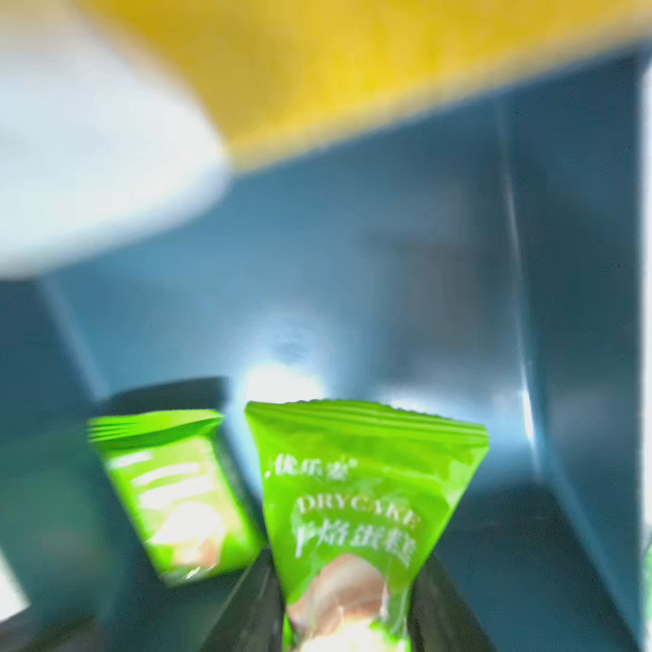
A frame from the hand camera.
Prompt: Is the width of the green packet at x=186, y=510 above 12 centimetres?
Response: No

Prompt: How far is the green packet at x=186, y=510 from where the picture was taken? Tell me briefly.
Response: The camera is separated from the green packet at x=186, y=510 by 16.0 centimetres.

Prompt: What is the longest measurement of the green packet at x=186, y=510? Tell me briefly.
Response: The longest side of the green packet at x=186, y=510 is approximately 7.6 centimetres.

